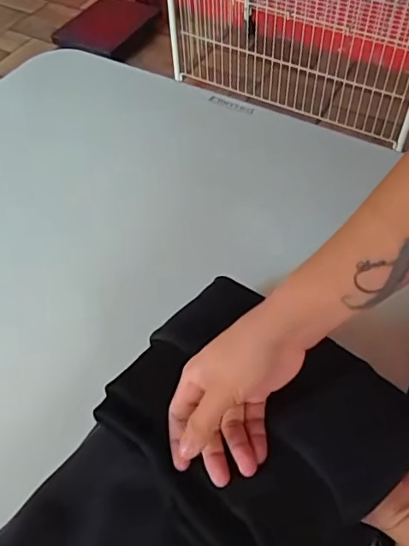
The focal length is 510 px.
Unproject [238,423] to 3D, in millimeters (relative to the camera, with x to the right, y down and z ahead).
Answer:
(28, 117, 409)

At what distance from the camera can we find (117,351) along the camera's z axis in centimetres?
84.6

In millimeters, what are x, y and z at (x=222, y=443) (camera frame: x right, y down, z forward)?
(16, 130, 405)

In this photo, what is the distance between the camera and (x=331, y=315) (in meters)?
0.375

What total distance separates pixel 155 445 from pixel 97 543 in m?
0.084

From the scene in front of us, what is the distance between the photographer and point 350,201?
32.27 inches

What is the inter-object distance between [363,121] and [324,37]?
308mm

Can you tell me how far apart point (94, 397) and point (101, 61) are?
55.9cm

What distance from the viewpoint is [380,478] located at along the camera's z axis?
376 mm

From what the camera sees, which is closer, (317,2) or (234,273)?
(234,273)

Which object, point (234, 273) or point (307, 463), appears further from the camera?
point (234, 273)

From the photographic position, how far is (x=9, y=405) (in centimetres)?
80.1

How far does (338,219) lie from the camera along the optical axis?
831mm

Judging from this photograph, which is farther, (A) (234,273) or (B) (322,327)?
(A) (234,273)

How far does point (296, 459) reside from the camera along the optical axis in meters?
0.385

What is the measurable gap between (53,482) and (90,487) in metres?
0.031

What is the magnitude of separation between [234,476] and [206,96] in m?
0.596

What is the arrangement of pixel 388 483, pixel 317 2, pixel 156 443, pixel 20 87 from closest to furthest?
pixel 388 483, pixel 156 443, pixel 20 87, pixel 317 2

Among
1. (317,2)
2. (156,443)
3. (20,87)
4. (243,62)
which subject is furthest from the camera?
(243,62)

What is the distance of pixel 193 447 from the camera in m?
0.386

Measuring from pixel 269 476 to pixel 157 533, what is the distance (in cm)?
10.9

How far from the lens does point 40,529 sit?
0.420 m

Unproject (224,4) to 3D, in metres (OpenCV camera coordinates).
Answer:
(0.068, -0.902, 1.630)
